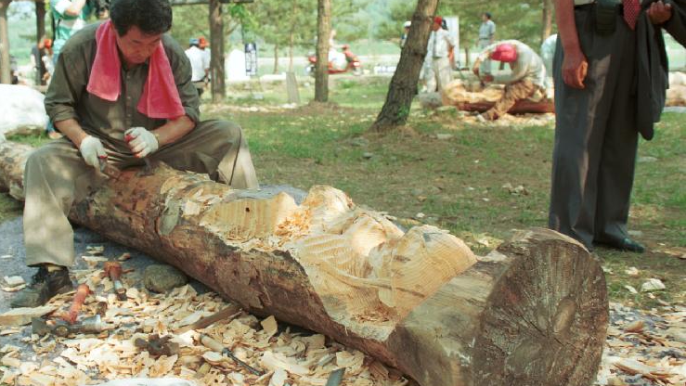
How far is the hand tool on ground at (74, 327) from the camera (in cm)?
237.3
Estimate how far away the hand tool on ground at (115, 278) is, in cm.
293.9
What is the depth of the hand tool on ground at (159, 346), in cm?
217.2
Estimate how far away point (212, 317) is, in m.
2.40
